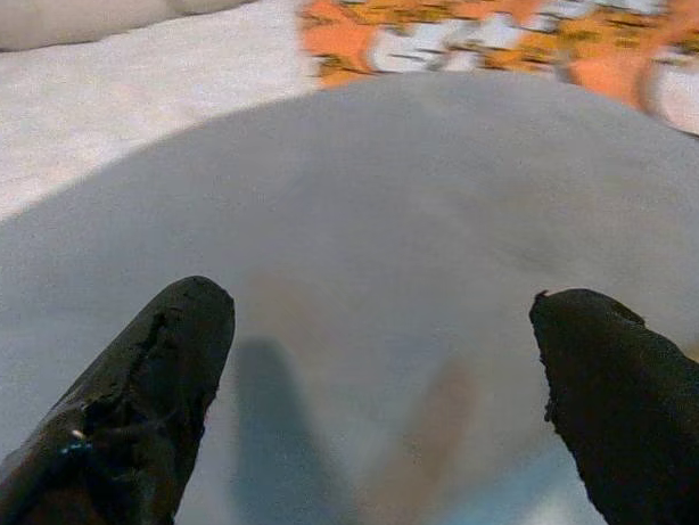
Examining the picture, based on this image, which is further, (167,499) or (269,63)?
(269,63)

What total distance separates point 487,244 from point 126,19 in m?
0.980

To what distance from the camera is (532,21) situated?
0.587m

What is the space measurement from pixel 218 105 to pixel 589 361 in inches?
22.75

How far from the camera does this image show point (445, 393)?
132mm

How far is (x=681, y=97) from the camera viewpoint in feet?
1.031

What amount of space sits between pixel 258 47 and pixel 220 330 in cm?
70.3

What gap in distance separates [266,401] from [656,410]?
9.5 cm

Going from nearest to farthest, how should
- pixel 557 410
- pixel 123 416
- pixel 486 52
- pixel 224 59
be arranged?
pixel 123 416
pixel 557 410
pixel 486 52
pixel 224 59

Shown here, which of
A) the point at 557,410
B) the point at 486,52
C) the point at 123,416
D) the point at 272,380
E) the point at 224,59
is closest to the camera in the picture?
the point at 123,416

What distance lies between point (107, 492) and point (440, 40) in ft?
2.069

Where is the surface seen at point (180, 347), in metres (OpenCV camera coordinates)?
(-0.028, 0.014, 0.075)

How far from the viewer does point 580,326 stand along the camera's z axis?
86 mm

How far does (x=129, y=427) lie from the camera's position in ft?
0.200

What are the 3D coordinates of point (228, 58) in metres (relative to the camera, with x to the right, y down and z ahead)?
(-0.183, -0.307, 0.690)

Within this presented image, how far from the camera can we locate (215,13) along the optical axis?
0.878 meters

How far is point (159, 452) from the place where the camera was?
0.065m

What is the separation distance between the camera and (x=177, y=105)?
596 mm

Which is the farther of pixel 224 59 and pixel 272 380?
pixel 224 59

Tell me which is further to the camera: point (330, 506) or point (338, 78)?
point (338, 78)

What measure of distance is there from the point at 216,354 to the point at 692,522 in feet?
0.257

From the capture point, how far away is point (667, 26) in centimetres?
52.8

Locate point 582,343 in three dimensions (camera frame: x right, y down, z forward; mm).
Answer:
(42, 15, 84)
